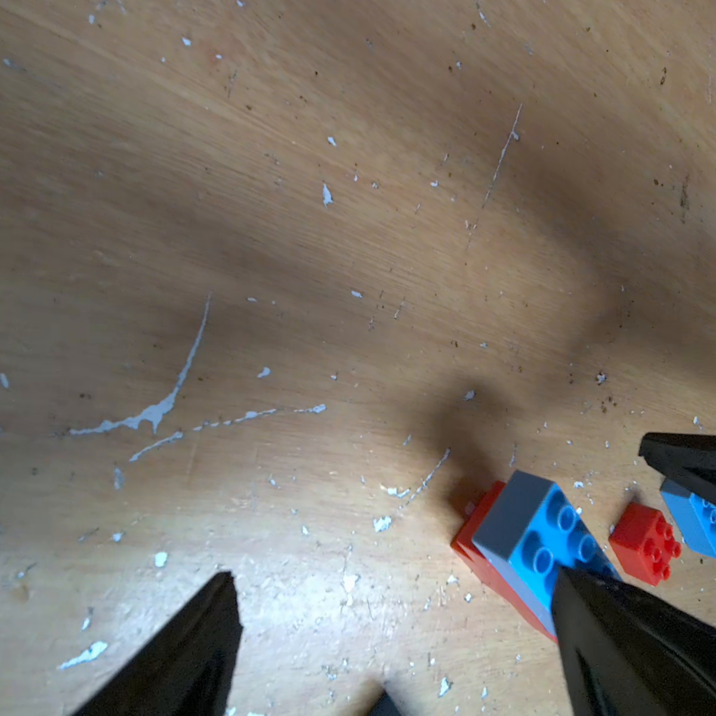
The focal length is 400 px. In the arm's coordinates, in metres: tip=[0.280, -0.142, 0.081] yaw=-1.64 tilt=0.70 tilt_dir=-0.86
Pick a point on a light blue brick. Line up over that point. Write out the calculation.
Light blue brick: pixel (708, 528)
Going straight down, the gripper lands at: (292, 499)
Offset right in the picture ~ 0.287 m
Offset up in the picture ~ -0.058 m
Picture right, in the arm's axes = (cos(yaw), sin(yaw)) = (cos(-1.64), sin(-1.64)) = (-0.069, -0.998)
Picture up, in the arm's axes = (-sin(yaw), cos(yaw)) = (0.998, -0.069)
Move = offset right * picture right + offset up * picture up = 0.287 * (-0.069, -0.998) + (-0.058) * (0.998, -0.069) = (-0.078, -0.282) m
Goal = tip + move = (0.280, -0.142) + (-0.078, -0.282) = (0.202, -0.424) m
Distance to move = sqrt((-0.078)**2 + (-0.282)**2) = 0.293 m
Already lined up (within 0.02 m)? 0.293 >= 0.02, so no
